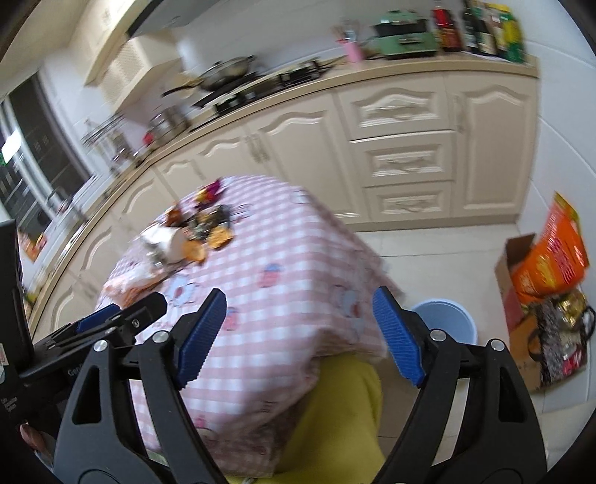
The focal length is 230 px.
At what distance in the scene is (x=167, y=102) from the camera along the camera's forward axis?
1.461 m

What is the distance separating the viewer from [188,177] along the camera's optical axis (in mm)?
1235

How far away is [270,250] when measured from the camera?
0.920 ft

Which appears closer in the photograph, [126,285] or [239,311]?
[239,311]

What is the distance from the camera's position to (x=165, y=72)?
1235mm

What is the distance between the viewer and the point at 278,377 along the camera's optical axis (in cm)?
17.2

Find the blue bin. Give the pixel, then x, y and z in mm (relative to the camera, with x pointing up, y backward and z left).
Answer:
[447,316], at (-268, -563, -452)

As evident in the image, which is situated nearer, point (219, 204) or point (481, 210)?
point (219, 204)

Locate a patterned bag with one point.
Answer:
(558, 335)

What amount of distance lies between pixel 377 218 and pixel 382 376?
0.717m

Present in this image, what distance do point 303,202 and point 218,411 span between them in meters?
0.283

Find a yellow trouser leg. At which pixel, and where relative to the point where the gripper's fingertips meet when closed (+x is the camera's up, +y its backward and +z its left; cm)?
(342, 409), offset (-24.3, -14.2, -6.6)

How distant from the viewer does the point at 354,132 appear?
0.786m

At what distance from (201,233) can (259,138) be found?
0.692 m

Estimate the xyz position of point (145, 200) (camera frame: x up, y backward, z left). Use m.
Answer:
(0.178, -1.199, 0.960)

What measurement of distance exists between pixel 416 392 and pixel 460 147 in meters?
0.901

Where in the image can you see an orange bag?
[551, 257]

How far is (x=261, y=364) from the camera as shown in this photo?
17.9 cm

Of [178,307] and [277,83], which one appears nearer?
[178,307]

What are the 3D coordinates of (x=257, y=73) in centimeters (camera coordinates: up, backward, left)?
(91.7, -110.9, 24.7)

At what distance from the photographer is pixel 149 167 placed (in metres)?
1.221
